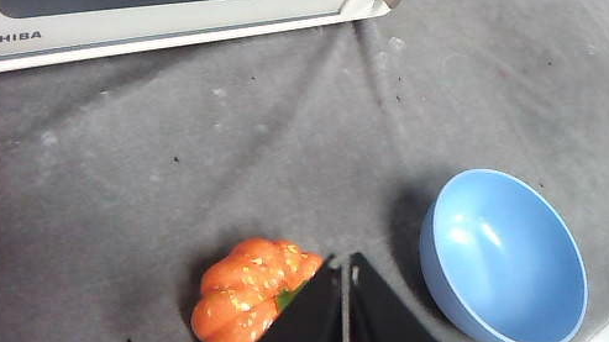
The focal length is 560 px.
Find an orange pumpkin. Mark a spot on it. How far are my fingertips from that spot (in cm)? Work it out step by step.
Where the fingertips would meet: pixel (351, 271), depth ≈ 12.3 cm
Orange pumpkin: pixel (247, 287), depth ≈ 32.4 cm
Forward = object depth − fingertip depth = 32.4 − 12.3 = 20.1 cm
Right of the fingertips ≈ -5.8 cm
Down from the fingertips ≈ 5.7 cm
Distance = √(forward² + right² + down²) = √(20.1² + (-5.8)² + 5.7²) = 21.7 cm
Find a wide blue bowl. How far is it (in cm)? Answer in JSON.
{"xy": [503, 268], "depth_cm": 46.6}
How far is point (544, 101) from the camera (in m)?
0.624
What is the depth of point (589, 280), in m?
0.512
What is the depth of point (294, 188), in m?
0.420
